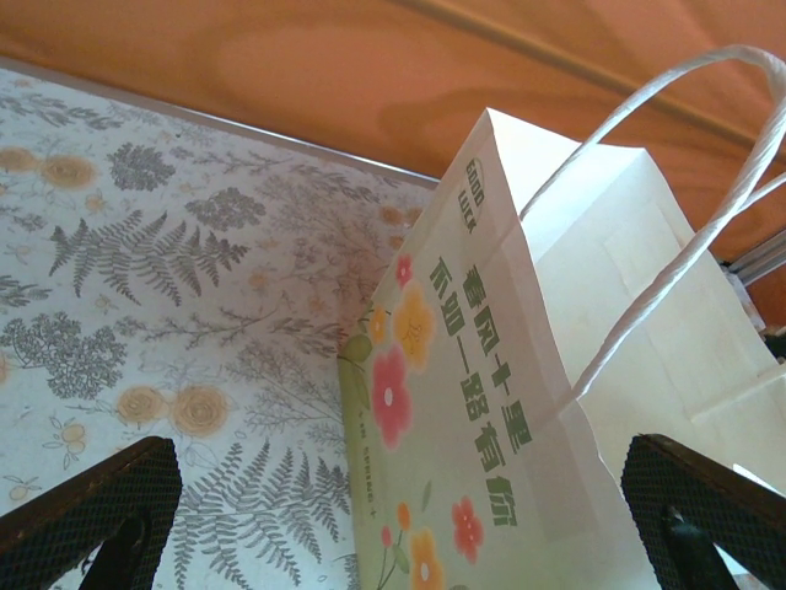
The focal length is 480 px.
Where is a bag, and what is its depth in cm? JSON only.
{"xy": [516, 406], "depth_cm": 18.9}
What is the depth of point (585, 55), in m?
0.535
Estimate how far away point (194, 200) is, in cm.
46.0
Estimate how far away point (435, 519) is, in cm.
25.0
